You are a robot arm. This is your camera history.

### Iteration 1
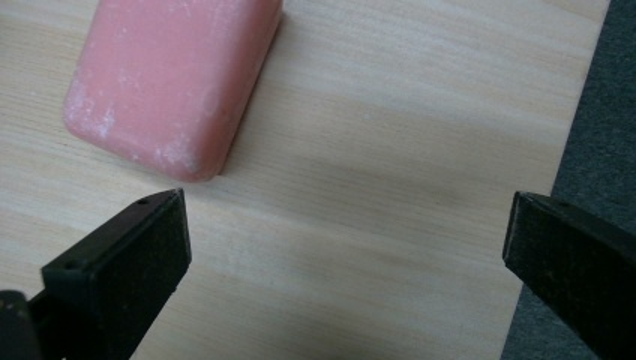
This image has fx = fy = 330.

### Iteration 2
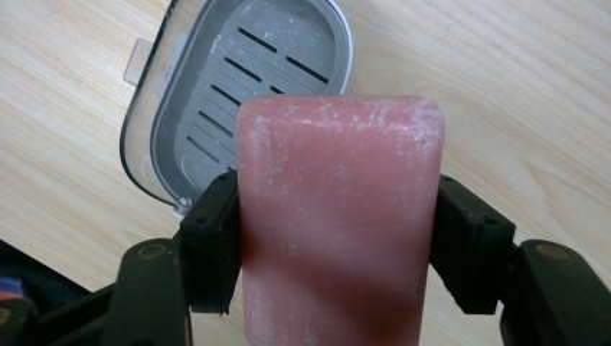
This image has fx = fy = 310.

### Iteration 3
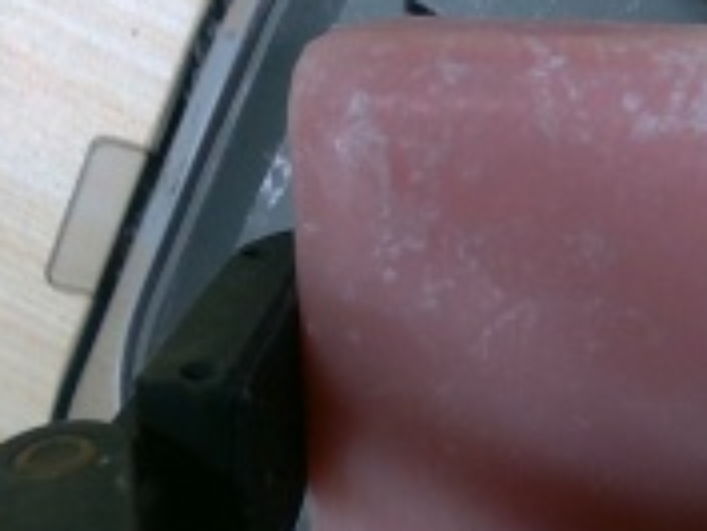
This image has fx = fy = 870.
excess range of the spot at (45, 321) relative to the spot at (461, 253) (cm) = 12.1
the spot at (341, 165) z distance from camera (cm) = 7.2
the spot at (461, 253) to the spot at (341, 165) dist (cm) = 1.2
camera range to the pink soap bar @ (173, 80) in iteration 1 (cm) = 10.5
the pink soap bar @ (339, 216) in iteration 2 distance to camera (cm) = 7.4
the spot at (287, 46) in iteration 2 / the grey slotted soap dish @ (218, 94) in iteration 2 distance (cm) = 4.5
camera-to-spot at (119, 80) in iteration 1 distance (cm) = 10.6
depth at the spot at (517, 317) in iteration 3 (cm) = 7.1
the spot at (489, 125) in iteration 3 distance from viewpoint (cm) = 6.7
